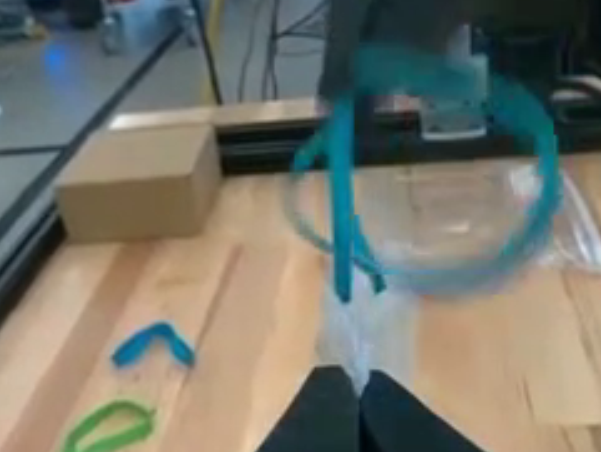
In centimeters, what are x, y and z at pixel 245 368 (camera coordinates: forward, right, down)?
(45.7, -3.1, 8.1)

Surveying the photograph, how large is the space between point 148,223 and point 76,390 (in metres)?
0.178

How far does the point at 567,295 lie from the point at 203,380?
220 mm

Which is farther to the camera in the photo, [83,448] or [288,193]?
[288,193]

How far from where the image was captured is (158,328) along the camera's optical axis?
49.5 centimetres

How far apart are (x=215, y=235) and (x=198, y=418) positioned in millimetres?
205

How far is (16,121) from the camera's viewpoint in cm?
336.0

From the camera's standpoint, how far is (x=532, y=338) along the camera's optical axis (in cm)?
45.0

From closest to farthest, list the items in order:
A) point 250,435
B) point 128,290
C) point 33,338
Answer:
point 250,435 < point 33,338 < point 128,290

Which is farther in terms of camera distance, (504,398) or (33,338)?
(33,338)

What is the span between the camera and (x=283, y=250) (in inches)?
22.51

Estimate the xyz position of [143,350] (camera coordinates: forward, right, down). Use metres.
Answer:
(0.483, -0.095, 0.076)

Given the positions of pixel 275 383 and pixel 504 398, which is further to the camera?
pixel 275 383

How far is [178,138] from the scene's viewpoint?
657 millimetres

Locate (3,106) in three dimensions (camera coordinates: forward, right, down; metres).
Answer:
(3.553, -1.307, -0.523)

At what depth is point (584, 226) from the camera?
552 mm

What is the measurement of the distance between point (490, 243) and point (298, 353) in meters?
0.162

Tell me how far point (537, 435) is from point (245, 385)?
15.6cm

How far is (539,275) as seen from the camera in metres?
0.503

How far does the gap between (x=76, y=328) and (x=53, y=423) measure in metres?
0.091

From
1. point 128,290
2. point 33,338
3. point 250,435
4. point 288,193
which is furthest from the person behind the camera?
point 288,193

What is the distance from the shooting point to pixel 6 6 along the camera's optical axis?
13.355 feet

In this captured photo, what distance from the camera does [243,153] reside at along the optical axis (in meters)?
0.695
